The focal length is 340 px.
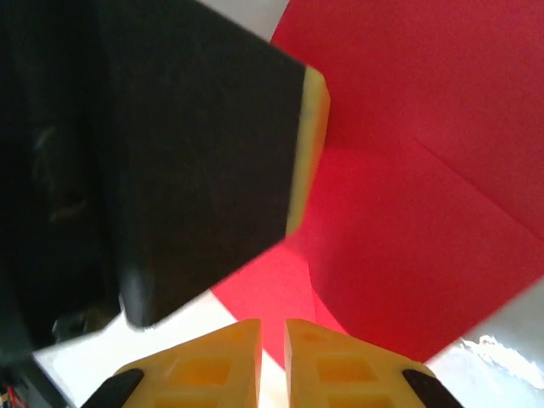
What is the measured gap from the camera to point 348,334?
4.29 inches

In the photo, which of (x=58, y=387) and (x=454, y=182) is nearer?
(x=454, y=182)

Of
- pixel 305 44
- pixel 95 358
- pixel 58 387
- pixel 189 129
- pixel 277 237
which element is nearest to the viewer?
pixel 189 129

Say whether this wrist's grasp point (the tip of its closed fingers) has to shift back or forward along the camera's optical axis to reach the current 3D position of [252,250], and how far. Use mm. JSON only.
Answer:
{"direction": "back", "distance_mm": 23}

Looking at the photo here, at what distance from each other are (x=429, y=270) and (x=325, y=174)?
0.130ft

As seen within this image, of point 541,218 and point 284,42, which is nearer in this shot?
point 541,218

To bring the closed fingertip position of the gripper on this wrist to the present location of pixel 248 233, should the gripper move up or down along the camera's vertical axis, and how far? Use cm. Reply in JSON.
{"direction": "up", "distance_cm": 3.0}

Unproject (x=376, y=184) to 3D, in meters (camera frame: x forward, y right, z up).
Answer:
(0.094, 0.029, 0.006)

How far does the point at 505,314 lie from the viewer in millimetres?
85

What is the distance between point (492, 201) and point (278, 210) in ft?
0.175

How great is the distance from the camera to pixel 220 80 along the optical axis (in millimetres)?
50

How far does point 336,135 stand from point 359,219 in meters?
0.026

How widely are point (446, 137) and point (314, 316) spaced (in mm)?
71

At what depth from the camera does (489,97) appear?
0.076m

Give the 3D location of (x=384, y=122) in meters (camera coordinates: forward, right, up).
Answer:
(0.089, 0.030, 0.023)

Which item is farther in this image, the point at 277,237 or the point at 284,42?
the point at 284,42

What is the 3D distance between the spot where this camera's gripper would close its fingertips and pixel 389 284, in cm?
3.7

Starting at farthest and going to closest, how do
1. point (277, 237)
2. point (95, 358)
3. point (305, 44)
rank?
point (95, 358) > point (305, 44) > point (277, 237)

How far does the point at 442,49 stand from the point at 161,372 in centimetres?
9.4

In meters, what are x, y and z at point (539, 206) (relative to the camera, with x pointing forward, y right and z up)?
(0.076, 0.061, 0.000)

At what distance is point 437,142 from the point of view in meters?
0.084

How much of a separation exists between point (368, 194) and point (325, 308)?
0.043m

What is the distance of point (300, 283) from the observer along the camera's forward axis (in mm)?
116

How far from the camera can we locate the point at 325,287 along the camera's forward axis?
0.364 ft

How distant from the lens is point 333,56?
0.092m

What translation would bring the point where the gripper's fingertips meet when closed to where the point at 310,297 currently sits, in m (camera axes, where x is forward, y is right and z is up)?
(0.022, 0.013, 0.004)

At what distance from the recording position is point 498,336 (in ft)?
0.286
